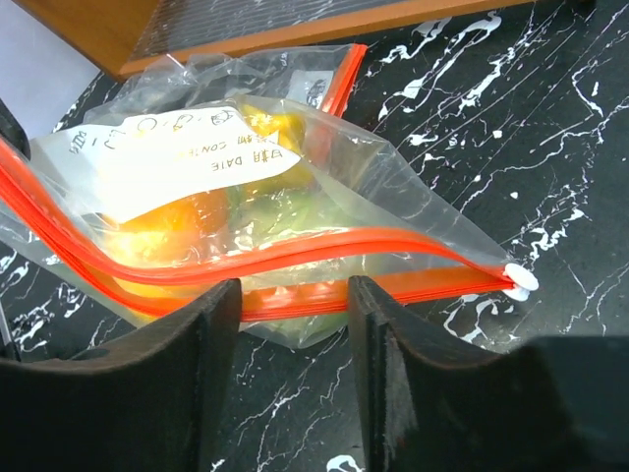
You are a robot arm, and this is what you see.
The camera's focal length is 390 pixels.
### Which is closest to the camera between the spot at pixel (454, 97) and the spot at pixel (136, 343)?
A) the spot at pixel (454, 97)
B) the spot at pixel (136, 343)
B)

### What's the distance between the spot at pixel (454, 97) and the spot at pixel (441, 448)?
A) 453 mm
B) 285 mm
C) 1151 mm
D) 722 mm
B)

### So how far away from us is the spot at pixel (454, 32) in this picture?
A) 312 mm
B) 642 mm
A)

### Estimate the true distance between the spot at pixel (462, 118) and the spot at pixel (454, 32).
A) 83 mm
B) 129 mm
A)

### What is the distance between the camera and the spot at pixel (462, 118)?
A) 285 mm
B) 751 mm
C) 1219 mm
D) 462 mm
A)

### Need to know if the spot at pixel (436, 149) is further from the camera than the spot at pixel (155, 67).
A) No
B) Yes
A)

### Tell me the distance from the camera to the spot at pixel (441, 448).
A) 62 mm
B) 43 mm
A)

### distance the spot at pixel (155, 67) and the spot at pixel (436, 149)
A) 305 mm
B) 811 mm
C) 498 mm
A)

